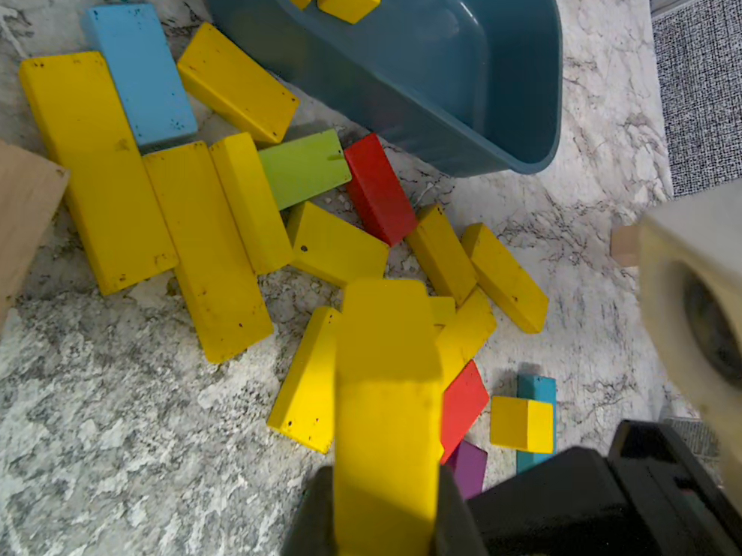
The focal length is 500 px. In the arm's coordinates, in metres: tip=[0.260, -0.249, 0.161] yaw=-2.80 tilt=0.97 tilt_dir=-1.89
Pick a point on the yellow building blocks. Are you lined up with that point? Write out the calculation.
Yellow building blocks: at (103, 166)
Going straight down, the gripper lands at: (128, 409)
Gap right in the picture ~ -0.022 m
Gap up in the picture ~ 0.086 m
Picture right, in the arm's axes = (cos(yaw), sin(yaw)) = (cos(-2.80), sin(-2.80)) = (-0.942, -0.335)
Picture up, in the arm's axes = (-sin(yaw), cos(yaw)) = (0.335, -0.942)
Move = gap right * picture right + gap up * picture up = -0.022 * (-0.942, -0.335) + 0.086 * (0.335, -0.942) = (0.050, -0.074) m
Goal = tip + move = (0.260, -0.249) + (0.050, -0.074) = (0.310, -0.323) m
Length of the move = sqrt(0.050**2 + (-0.074)**2) = 0.089 m
Lined up (within 0.02 m)? 0.089 >= 0.02, so no
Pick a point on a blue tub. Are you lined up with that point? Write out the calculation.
Blue tub: at (462, 3)
Going straight down, the gripper lands at: (128, 409)
Gap right in the picture ~ 0.210 m
Gap up in the picture ~ 0.260 m
Picture right, in the arm's axes = (cos(yaw), sin(yaw)) = (cos(-2.80), sin(-2.80)) = (-0.942, -0.335)
Picture up, in the arm's axes = (-sin(yaw), cos(yaw)) = (0.335, -0.942)
Move = gap right * picture right + gap up * picture up = 0.210 * (-0.942, -0.335) + 0.260 * (0.335, -0.942) = (-0.111, -0.315) m
Goal = tip + move = (0.260, -0.249) + (-0.111, -0.315) = (0.149, -0.564) m
Length of the move = sqrt((-0.111)**2 + (-0.315)**2) = 0.334 m
Lined up (within 0.02 m)? 0.334 >= 0.02, so no
